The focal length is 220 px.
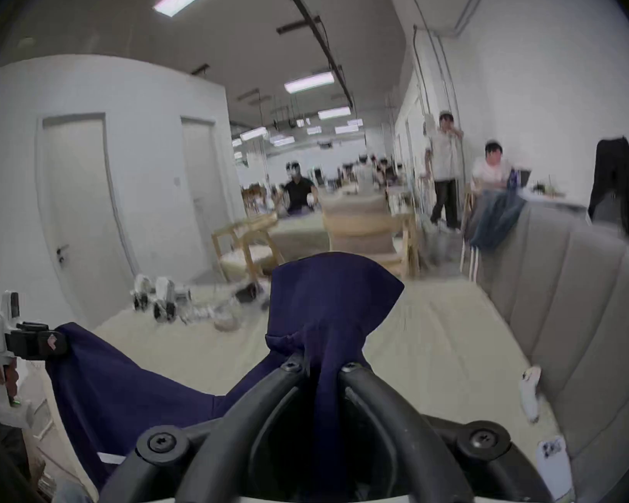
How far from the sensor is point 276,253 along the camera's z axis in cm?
168.1

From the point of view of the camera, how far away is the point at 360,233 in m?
1.17

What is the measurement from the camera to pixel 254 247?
1.97m

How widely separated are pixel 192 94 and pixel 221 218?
213.7 centimetres

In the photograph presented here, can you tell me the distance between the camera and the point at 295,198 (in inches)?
134.03

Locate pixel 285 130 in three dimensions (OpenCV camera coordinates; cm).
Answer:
(-110.1, -444.5, 723.1)

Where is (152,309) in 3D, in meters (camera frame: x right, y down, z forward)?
(-0.920, 0.322, 0.992)

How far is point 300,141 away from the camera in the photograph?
7.22 metres

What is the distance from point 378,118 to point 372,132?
564 mm

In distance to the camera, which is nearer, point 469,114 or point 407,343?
point 407,343

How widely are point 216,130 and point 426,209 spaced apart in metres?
4.36

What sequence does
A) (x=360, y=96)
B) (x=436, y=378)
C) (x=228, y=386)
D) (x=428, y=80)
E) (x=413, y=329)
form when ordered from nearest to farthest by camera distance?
(x=436, y=378), (x=228, y=386), (x=413, y=329), (x=428, y=80), (x=360, y=96)

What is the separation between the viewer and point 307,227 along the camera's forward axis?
2112mm

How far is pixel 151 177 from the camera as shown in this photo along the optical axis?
207.8 cm

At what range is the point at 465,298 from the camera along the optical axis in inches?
26.89

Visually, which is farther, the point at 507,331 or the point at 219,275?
the point at 219,275

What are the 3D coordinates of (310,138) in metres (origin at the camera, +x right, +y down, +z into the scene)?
(-0.164, -3.981, 7.100)

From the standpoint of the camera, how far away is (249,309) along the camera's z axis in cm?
80.4

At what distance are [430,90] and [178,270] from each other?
15.022 feet

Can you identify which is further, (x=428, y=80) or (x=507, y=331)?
(x=428, y=80)

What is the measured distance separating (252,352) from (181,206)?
2.69m

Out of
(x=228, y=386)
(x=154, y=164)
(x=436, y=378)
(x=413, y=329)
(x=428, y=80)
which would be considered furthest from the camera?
(x=428, y=80)

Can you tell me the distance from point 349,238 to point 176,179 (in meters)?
2.53
